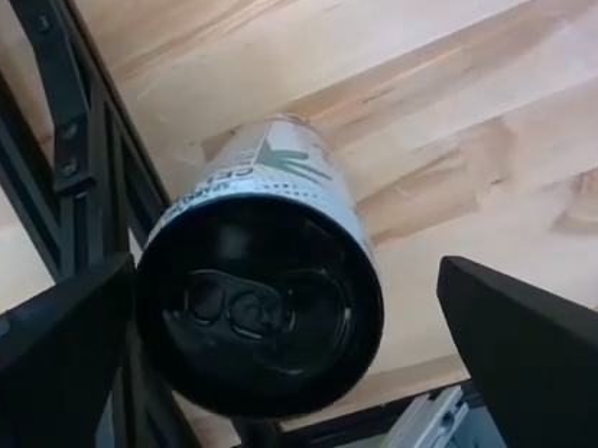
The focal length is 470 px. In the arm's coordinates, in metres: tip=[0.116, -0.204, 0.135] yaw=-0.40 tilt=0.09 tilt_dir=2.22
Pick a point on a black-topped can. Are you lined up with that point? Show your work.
Black-topped can: at (263, 295)
Going straight down, the gripper lands at: (288, 273)
Offset right in the picture ≈ -0.005 m
Offset up in the picture ≈ 0.000 m
Picture right, in the arm's axes = (cos(yaw), sin(yaw)) = (cos(-0.40), sin(-0.40)) = (0.921, -0.389)
Picture up, in the arm's axes = (-sin(yaw), cos(yaw)) = (0.389, 0.921)
Move = offset right * picture right + offset up * picture up = -0.005 * (0.921, -0.389) + 0.000 * (0.389, 0.921) = (-0.005, 0.002) m
Goal = tip + move = (0.116, -0.204) + (-0.005, 0.002) = (0.111, -0.202) m
Length of the move = sqrt((-0.005)^2 + 0.002^2) = 0.005 m
Lined up (within 0.02 m)? 0.005 < 0.02, so yes
